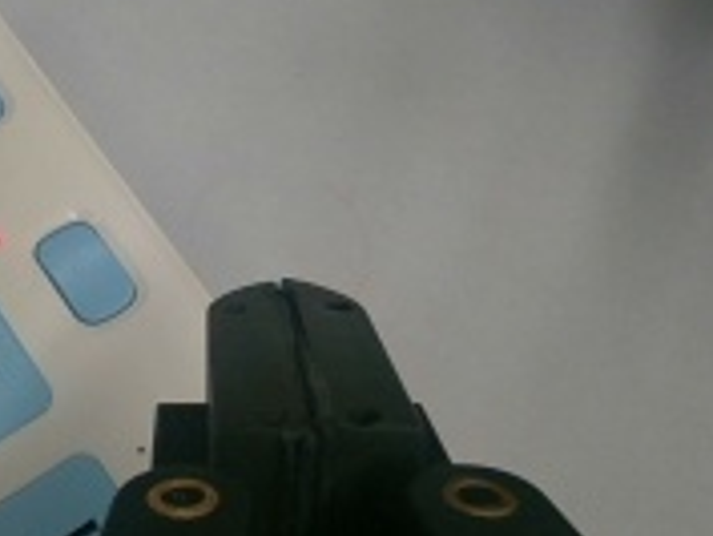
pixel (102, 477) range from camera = 12.7 centimetres
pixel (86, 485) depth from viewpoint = 12.6 centimetres
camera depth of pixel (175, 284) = 14.5 centimetres
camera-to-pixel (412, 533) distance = 7.0 centimetres
